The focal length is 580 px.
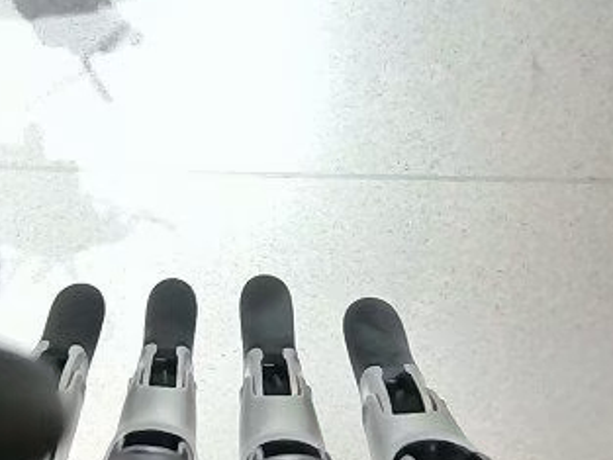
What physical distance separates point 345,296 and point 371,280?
29mm

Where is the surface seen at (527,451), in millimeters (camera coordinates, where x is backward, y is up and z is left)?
(-693, -248, -241)

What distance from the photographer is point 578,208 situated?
62.1cm

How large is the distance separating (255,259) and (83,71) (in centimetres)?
23.5

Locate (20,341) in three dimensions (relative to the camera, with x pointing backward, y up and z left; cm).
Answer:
(-54.6, -11.2, 29.0)

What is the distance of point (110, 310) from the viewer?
22.02 inches

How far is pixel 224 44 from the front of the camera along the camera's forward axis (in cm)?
52.0

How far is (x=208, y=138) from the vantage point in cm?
53.8

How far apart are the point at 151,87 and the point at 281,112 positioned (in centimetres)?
11.7

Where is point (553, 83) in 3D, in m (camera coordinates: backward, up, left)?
(-0.585, 0.122, -0.205)

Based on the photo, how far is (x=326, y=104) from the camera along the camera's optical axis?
0.551 meters

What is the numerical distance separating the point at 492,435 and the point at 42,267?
51.8 centimetres

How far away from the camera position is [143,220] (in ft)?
1.782

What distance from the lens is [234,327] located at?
59.1 cm

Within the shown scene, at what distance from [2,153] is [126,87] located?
0.418 ft

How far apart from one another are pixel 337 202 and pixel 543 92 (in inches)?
7.59

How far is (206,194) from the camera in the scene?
0.551m

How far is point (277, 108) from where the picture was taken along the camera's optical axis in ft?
1.785
